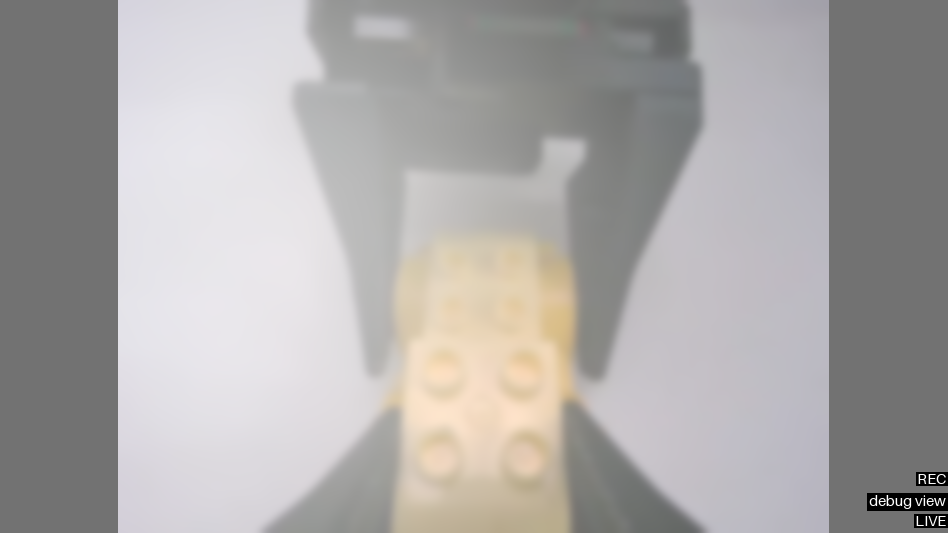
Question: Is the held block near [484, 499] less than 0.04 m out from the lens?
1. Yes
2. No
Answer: 2. No

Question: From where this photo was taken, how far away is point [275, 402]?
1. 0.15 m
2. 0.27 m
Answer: 1. 0.15 m

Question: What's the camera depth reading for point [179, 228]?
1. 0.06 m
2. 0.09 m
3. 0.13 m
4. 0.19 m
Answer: 4. 0.19 m

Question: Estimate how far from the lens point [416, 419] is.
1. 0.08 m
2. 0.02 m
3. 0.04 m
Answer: 1. 0.08 m

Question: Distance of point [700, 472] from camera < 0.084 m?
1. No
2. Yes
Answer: 1. No

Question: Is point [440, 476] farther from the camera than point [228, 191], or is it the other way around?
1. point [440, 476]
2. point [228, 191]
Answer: 2. point [228, 191]

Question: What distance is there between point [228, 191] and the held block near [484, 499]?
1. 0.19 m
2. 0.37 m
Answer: 1. 0.19 m

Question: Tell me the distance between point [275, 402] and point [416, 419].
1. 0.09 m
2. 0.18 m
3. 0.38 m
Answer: 1. 0.09 m

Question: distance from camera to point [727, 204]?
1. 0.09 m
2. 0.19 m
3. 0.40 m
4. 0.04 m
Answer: 2. 0.19 m

